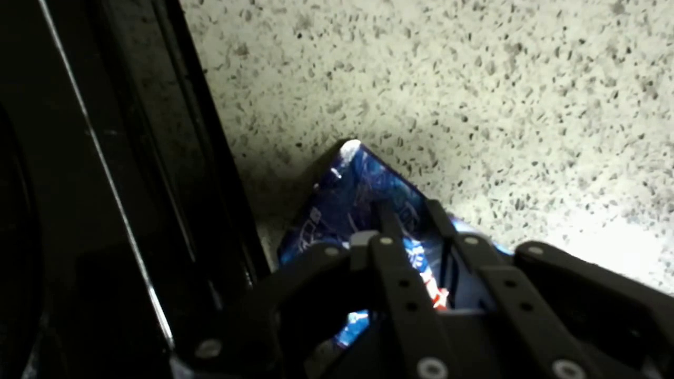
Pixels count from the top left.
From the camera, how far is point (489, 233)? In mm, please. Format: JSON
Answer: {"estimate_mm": 185}
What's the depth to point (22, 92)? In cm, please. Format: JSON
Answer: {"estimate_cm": 12.8}
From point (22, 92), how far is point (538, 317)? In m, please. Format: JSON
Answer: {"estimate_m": 0.166}
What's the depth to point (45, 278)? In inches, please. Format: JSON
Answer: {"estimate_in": 5.4}
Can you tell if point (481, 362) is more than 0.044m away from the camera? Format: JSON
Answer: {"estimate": true}
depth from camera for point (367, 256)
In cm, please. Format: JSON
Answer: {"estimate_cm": 12.6}
